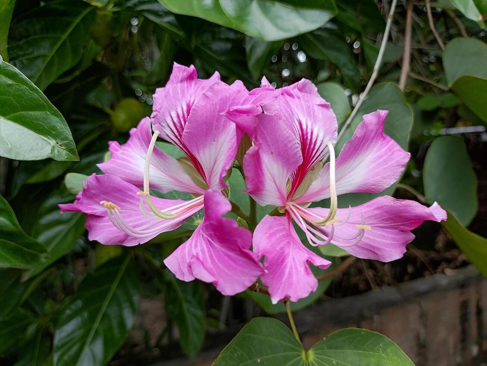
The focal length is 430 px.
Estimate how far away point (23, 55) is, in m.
0.28
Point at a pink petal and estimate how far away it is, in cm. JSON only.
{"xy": [383, 226], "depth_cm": 20.0}
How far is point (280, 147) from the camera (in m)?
0.19
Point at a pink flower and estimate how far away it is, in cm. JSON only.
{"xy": [182, 174], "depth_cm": 21.8}
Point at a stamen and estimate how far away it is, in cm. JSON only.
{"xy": [147, 181], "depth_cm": 19.0}
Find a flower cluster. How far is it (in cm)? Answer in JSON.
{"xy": [267, 180], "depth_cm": 19.2}
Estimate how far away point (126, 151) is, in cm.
22.8
